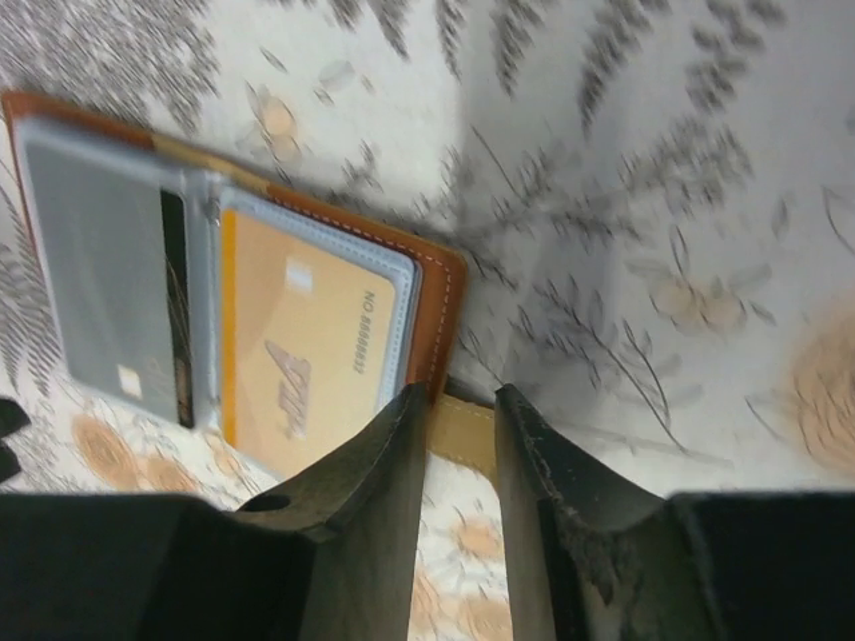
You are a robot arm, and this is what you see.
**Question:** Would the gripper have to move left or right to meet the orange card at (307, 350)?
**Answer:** left

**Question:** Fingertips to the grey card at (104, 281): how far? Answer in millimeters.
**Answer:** around 118 mm

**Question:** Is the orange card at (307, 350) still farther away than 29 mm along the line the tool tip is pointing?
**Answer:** nope

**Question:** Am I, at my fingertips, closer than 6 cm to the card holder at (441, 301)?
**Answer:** yep

